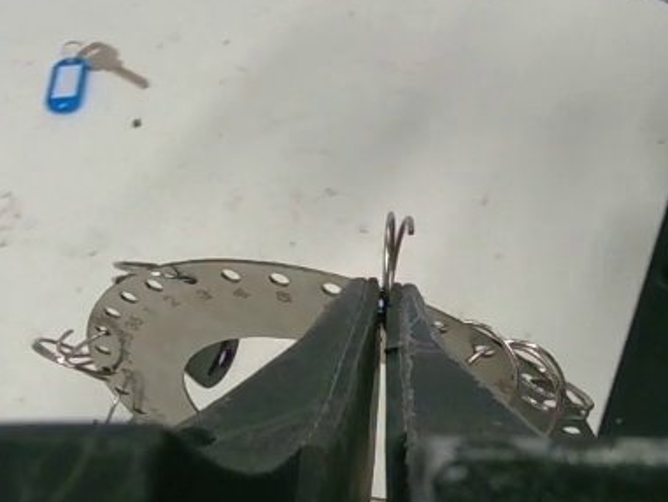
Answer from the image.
How far would I have to move to get from point column 302, row 460 to point column 25, row 34 in a straight line? Measure in centimetres. No need to be exact. Just the number.
53
How far back from the lens is point column 302, row 460? Measure in centimetres. No need to be exact. Just the number.
7
Does the camera see point column 654, row 378 at a greater distance than point column 376, row 148?
no
What's the 3D distance point column 632, row 257 to point column 602, row 272? Measure in centimetres. No need to be exact. Just the number.
3
Please identify which of point column 25, row 34 and point column 490, row 322 is nearest the camera.
point column 490, row 322
What's the z-distance of point column 632, row 257 from the camera? Measure in centimetres. No need to be exact. Just the number.
50
What's the distance to point column 602, row 272 from the camera position? Measure in centimetres. No need to be exact. Just the number.
49
